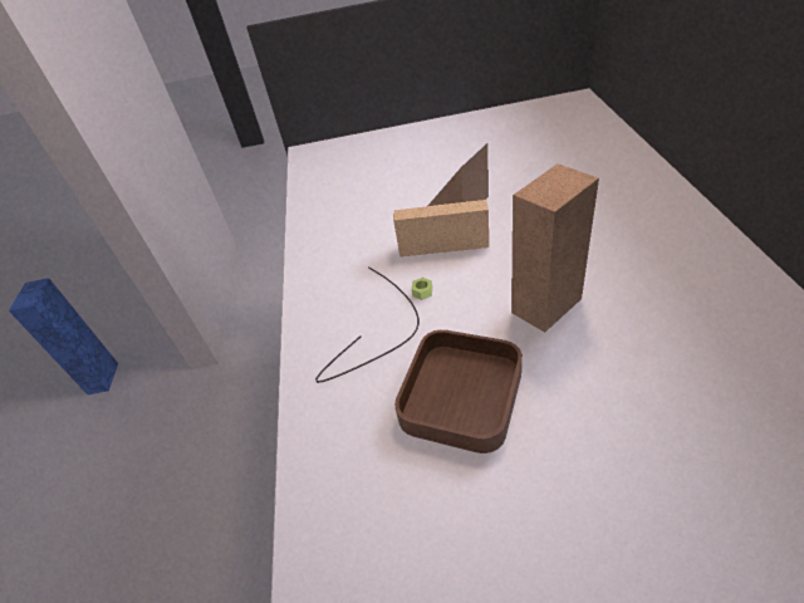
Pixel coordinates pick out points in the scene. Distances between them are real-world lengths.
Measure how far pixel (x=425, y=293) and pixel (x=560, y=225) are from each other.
31.7 cm
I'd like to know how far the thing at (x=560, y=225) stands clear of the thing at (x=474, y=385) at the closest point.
8.1 cm
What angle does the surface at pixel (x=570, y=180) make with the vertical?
90°
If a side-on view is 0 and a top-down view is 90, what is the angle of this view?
44°
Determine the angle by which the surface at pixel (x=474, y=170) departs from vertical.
0°
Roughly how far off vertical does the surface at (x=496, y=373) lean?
90°
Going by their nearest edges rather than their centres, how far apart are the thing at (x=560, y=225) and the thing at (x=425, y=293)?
15.7 cm
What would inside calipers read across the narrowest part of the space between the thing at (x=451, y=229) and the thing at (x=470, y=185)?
6.4 cm
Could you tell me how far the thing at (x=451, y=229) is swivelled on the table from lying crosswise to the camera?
0°
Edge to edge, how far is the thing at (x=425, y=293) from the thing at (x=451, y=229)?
9.5 cm
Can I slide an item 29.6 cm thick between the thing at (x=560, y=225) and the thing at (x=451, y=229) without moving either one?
no
